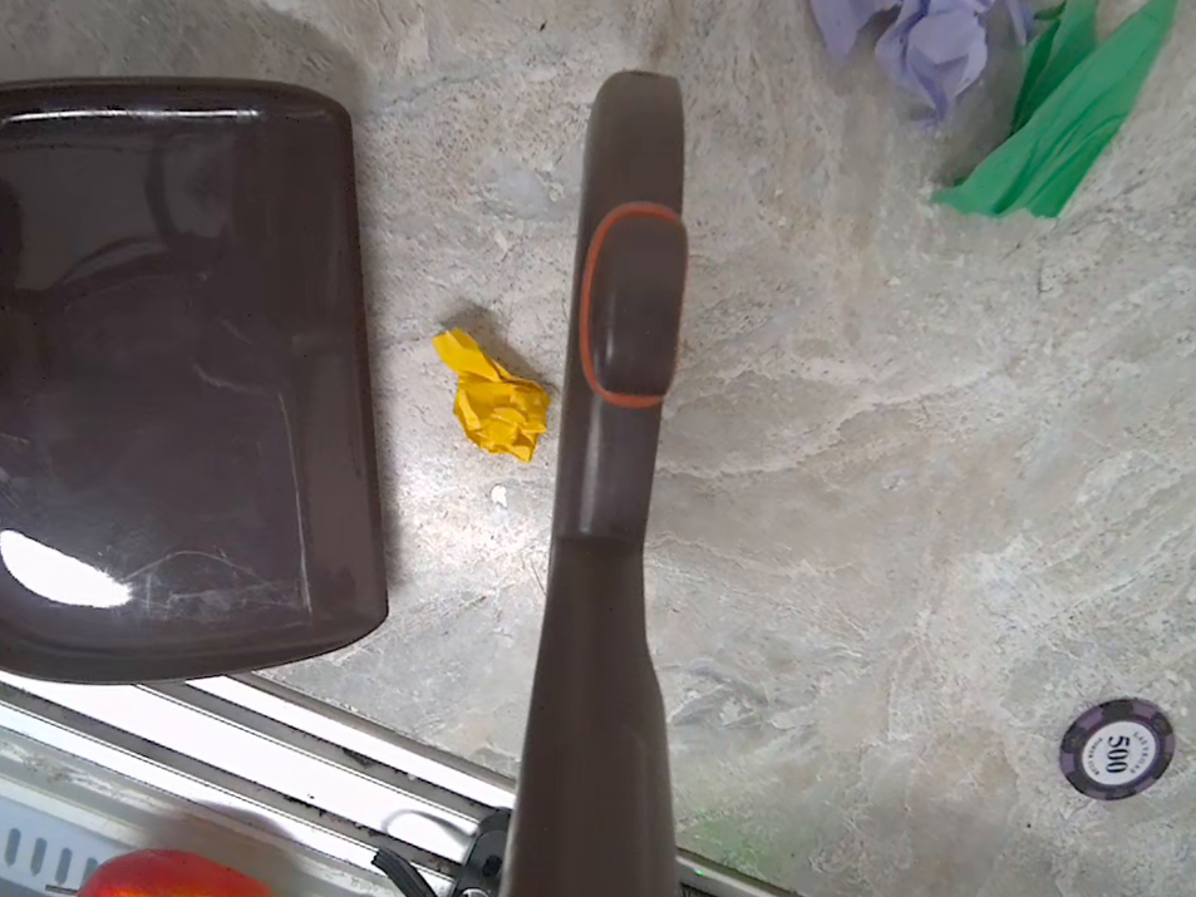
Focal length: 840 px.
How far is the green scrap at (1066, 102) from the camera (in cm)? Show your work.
Actual size ≈ 2.9 cm
Opposite edges: (1023, 77), (1117, 131)
Size in pixels = √((1117 − 1023)² + (131 − 77)²) = 108 px
Depth = focal length × actual size ÷ size in pixels = 840 × 2.9 ÷ 108 = 22.6 cm
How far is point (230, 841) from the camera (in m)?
0.346
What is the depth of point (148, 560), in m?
0.291
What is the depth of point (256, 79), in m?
0.255
